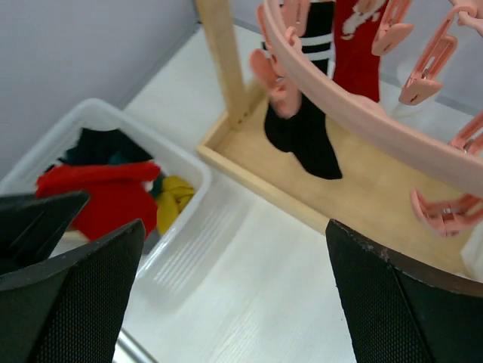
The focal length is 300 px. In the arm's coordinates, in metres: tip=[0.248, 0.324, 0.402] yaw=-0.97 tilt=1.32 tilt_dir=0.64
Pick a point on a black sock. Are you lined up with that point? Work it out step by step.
Black sock: pixel (300, 143)
Going straight down, the gripper lands at: (264, 295)
Error right in the picture ≈ 0.064 m
Error up in the picture ≈ 0.191 m
Picture right, in the arm's axes = (cos(yaw), sin(yaw)) = (cos(-0.97), sin(-0.97)) = (0.565, -0.825)
Picture up, in the arm's axes = (-sin(yaw), cos(yaw)) = (0.825, 0.565)
Move = error right · picture right + error up · picture up = 0.064 · (0.565, -0.825) + 0.191 · (0.825, 0.565) = (0.194, 0.055) m
Goal = tip + move = (0.248, 0.324) + (0.194, 0.055) = (0.442, 0.379) m
Length of the move = √(0.194² + 0.055²) = 0.202 m
Lined up (within 0.02 m)? 0.202 ≥ 0.02, so no
